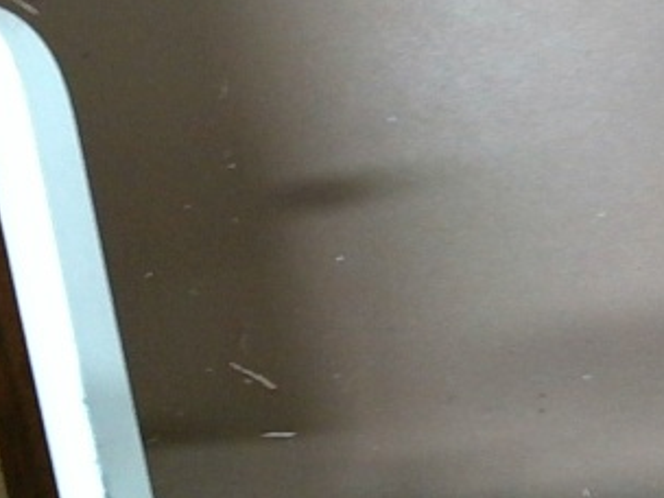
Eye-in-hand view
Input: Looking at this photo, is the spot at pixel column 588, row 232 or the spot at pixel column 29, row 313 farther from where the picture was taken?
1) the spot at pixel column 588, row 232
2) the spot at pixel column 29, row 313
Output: 1
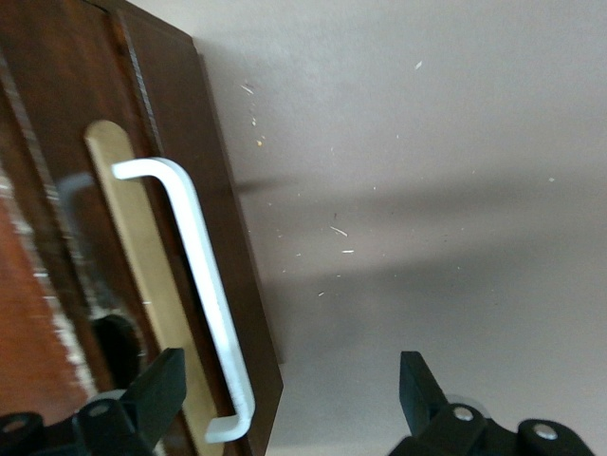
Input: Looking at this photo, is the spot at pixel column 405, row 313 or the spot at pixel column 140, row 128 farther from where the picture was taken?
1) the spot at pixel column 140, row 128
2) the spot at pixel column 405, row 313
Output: 2
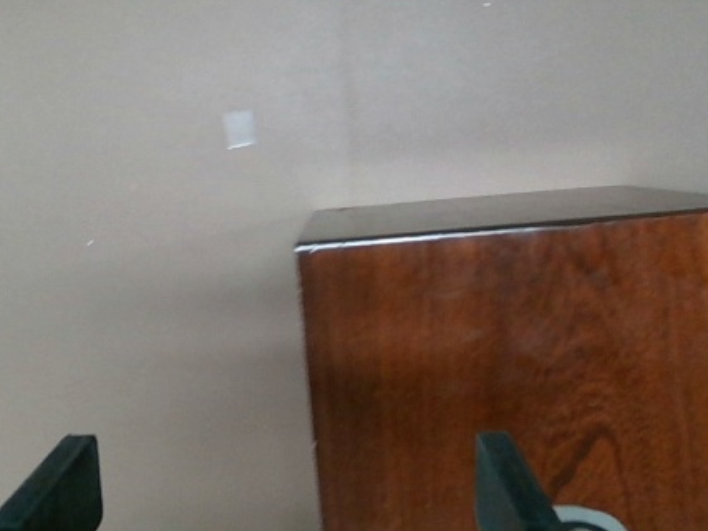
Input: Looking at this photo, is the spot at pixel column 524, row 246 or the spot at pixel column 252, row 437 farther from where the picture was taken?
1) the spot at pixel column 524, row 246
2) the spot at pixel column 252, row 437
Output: 2
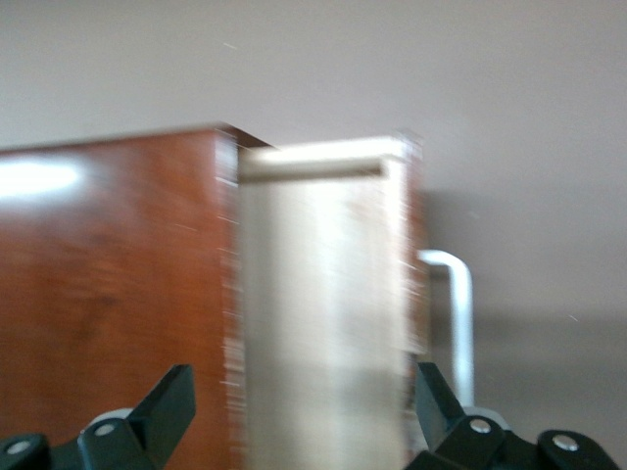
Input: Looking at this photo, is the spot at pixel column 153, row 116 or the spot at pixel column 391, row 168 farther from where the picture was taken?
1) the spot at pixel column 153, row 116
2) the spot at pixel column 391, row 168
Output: 1
